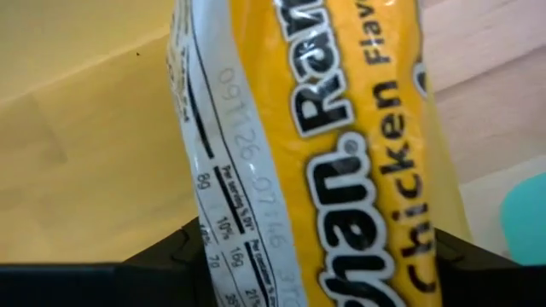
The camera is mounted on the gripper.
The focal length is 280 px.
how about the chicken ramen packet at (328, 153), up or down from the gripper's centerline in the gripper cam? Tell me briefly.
Up.
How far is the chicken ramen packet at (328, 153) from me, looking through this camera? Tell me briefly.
Maybe 4.7 centimetres.
